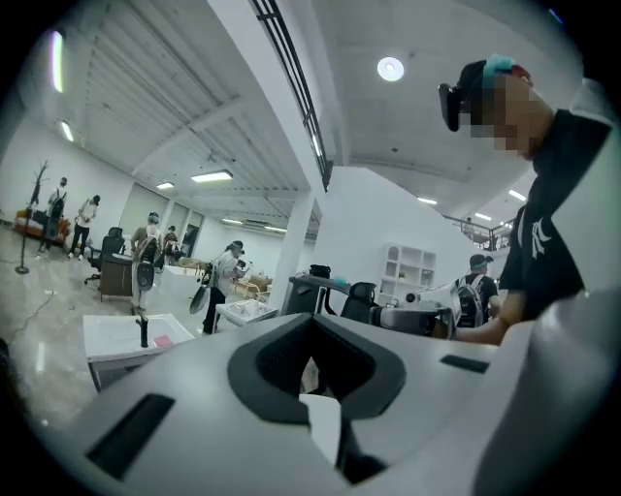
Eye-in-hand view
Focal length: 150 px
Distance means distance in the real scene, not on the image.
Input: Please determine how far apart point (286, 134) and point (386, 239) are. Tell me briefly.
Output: It comes to 236 centimetres.
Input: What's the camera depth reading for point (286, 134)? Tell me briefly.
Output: Roughly 126 centimetres from the viewpoint.
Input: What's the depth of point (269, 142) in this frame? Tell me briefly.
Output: 169 centimetres.
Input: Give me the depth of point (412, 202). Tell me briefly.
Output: The camera is 262 centimetres from point (412, 202).
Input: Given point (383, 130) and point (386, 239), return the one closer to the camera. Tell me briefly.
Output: That's point (386, 239).
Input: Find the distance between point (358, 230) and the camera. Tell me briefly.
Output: Its depth is about 279 centimetres.
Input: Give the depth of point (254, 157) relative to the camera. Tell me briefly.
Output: Somewhere near 204 centimetres.
